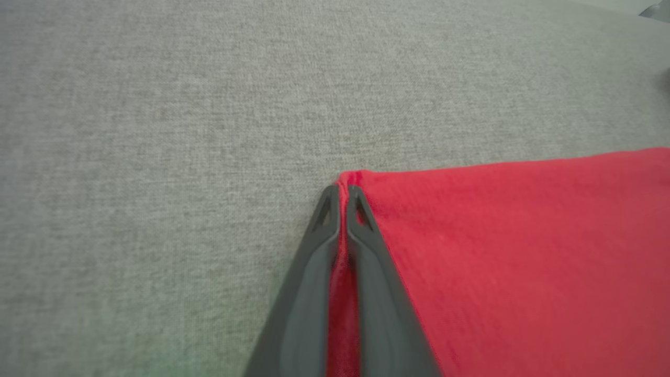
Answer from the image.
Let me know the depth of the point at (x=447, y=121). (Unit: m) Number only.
0.116
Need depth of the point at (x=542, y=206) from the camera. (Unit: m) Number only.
0.104
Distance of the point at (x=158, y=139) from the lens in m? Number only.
0.092
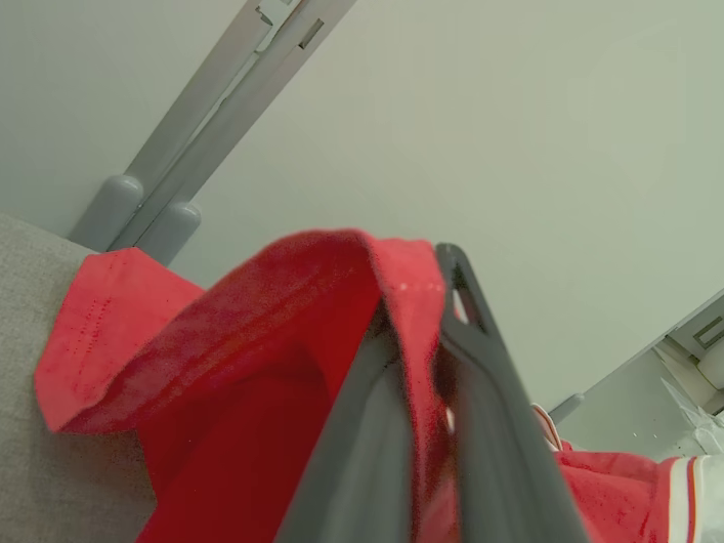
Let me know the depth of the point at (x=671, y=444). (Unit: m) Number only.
2.622
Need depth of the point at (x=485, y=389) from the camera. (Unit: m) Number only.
0.073
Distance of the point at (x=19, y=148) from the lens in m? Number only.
0.515
